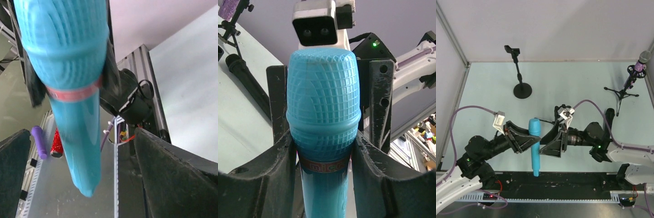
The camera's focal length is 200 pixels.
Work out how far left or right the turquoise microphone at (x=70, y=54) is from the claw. 0.2 in to the left
